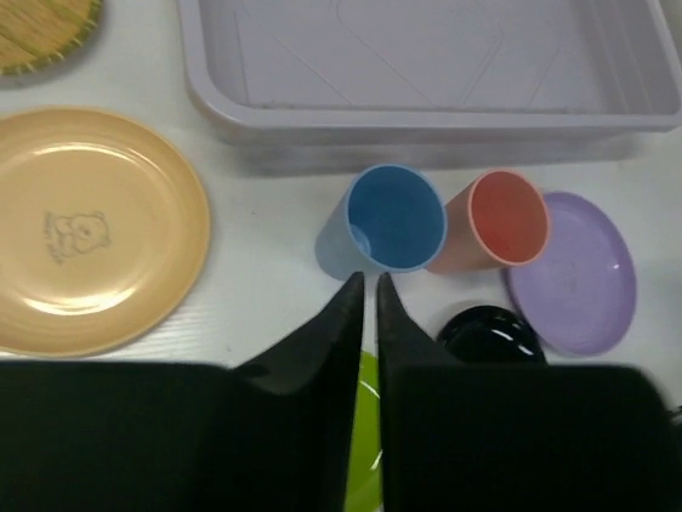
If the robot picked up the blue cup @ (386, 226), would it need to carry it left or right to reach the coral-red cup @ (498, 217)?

Right

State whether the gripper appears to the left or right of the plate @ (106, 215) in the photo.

Right

